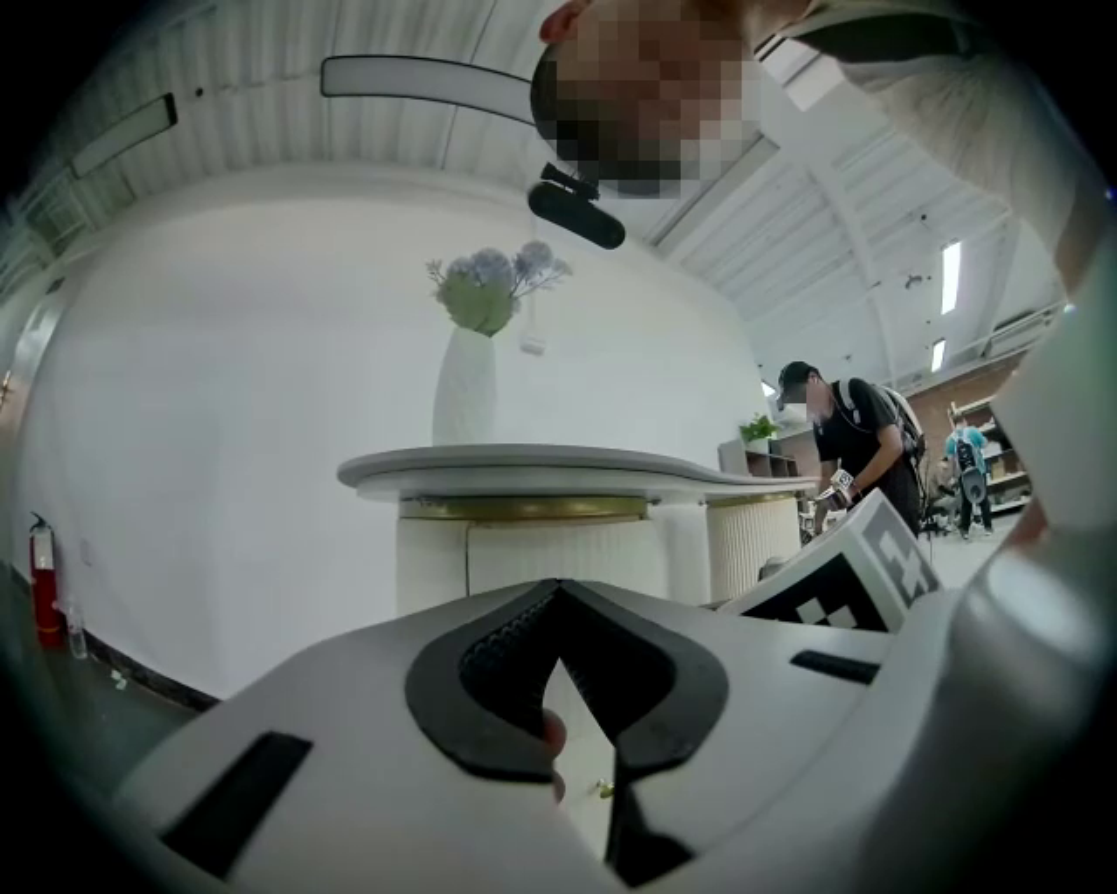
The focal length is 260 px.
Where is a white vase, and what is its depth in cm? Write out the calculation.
Position in the image: (466, 379)
Edge pixels: (438, 385), (494, 385)
Size in the image = 494 - 438 = 56 px
Actual size ≈ 6.4 cm
Distance = focal length · actual size / size in the image = 260 · 6.4 / 56 = 29.7 cm
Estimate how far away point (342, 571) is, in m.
0.53
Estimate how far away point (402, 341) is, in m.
0.74
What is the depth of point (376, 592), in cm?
55.6
